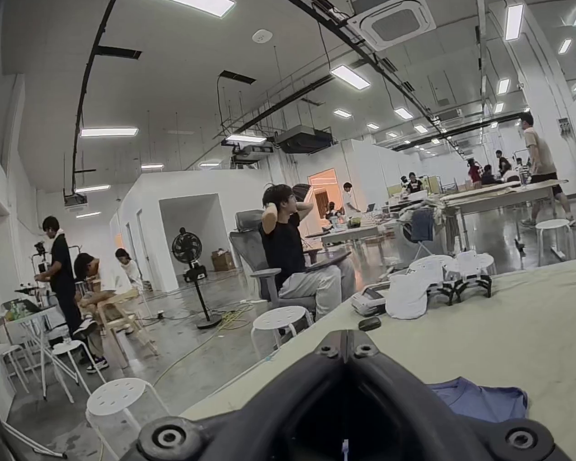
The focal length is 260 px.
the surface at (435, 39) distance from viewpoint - 4.6 meters
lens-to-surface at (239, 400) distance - 0.6 meters
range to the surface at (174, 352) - 2.3 meters
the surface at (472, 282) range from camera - 0.8 meters
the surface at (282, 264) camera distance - 1.8 meters
